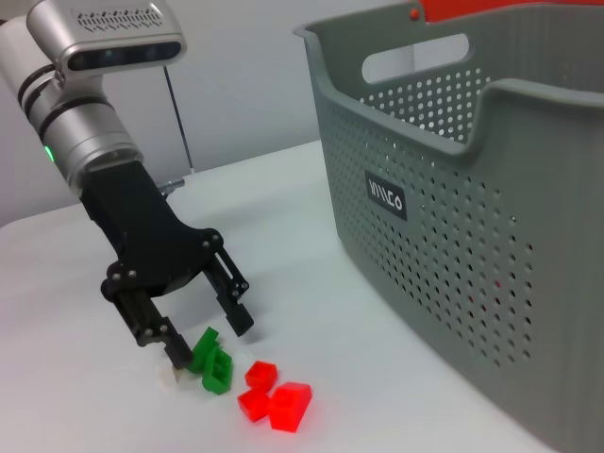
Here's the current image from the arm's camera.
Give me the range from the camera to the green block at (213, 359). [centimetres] About 39.0cm.
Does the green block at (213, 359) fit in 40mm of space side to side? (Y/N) Y
